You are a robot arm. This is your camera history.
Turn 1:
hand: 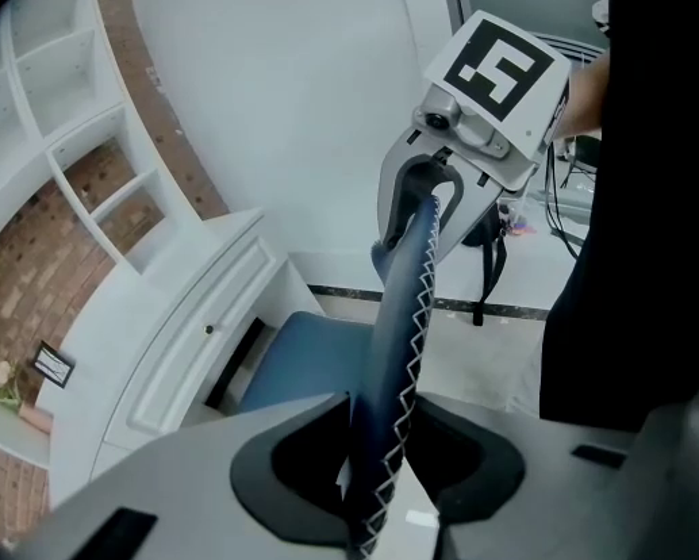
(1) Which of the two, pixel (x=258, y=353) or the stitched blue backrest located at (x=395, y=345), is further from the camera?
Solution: Pixel (x=258, y=353).
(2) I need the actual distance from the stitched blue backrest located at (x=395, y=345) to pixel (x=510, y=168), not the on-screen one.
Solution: 13.8 cm.
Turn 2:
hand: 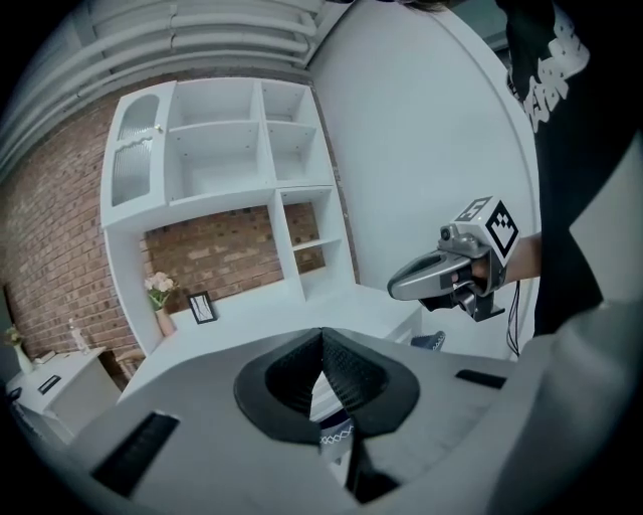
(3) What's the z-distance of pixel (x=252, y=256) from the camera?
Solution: 81.1 cm.
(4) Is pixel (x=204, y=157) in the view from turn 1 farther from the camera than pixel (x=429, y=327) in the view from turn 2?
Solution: Yes.
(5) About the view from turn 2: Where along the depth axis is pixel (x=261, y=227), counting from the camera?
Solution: 82.8 cm.
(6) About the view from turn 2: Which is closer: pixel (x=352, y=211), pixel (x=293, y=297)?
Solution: Pixel (x=293, y=297).
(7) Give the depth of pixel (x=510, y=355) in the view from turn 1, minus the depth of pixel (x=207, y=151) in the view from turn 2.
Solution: 14.8 cm.
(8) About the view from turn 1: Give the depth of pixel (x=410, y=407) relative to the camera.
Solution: 8.8 cm.
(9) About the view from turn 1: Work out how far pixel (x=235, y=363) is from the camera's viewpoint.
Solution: 107.9 cm.
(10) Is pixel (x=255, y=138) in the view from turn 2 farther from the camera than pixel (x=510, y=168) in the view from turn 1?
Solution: Yes.
